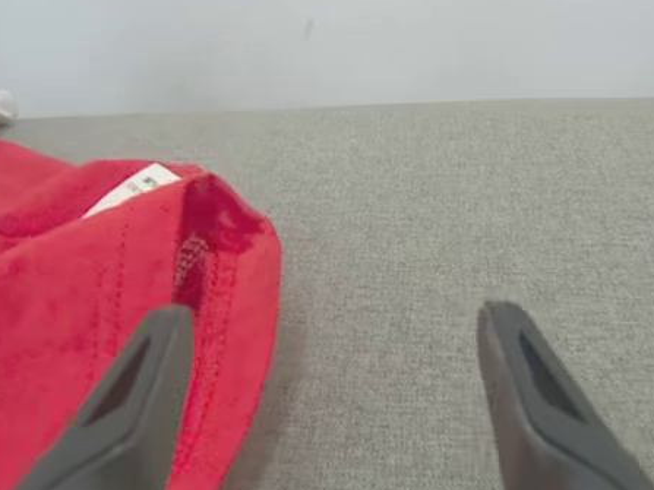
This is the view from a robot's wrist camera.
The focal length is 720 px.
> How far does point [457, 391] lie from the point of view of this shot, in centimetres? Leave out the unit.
19.0
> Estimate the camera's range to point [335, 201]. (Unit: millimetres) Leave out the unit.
284
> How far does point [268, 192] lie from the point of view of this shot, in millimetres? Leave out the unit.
294
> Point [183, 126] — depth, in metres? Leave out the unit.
0.387
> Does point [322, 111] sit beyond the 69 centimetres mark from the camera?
no
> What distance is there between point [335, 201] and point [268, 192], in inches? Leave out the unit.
1.2
